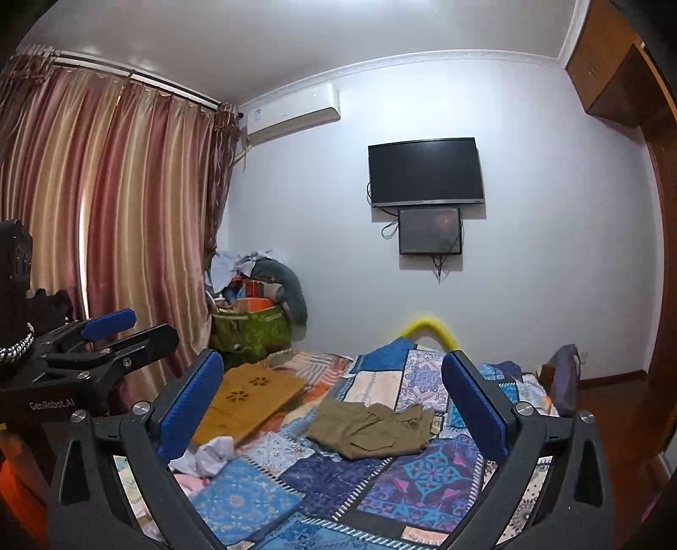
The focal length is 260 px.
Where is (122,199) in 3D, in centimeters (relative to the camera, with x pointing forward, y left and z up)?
(122.3, 133.8, 52.2)

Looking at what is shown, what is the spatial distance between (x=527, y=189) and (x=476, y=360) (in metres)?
1.186

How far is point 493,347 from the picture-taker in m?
1.449

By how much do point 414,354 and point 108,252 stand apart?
1745 mm

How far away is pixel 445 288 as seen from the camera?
5.144ft

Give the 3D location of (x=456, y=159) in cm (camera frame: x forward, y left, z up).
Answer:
(137.9, -79.3, 76.0)

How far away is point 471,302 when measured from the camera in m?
1.498

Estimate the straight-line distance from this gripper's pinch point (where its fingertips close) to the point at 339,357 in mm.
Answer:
1163

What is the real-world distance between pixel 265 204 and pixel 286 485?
2.039 metres

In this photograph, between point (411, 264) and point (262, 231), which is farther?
point (262, 231)

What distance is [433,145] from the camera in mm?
1429

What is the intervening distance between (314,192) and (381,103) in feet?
2.872

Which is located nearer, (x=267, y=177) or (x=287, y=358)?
(x=287, y=358)

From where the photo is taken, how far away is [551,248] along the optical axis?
48.10 inches

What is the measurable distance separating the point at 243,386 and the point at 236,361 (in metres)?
0.906

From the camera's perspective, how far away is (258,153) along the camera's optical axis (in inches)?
82.49

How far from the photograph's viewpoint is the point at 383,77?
60.93 inches

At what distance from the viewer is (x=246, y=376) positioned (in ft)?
3.265

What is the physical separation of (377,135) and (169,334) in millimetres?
1901

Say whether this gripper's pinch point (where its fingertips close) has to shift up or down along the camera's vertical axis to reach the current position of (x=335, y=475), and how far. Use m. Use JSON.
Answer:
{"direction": "down", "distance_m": 0.363}

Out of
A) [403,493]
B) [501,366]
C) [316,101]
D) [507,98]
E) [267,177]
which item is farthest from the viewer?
[267,177]

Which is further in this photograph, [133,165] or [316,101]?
[316,101]

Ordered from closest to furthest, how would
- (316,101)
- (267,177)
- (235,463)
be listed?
(235,463), (316,101), (267,177)

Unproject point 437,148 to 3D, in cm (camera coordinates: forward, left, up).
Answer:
(142.2, -68.4, 84.5)

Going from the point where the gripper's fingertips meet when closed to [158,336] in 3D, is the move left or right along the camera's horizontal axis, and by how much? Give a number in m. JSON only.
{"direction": "left", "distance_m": 0.098}

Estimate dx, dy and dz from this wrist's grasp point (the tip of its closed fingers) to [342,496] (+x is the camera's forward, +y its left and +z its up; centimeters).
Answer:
(20.7, -1.9, -33.4)

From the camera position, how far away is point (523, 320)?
1.349 m
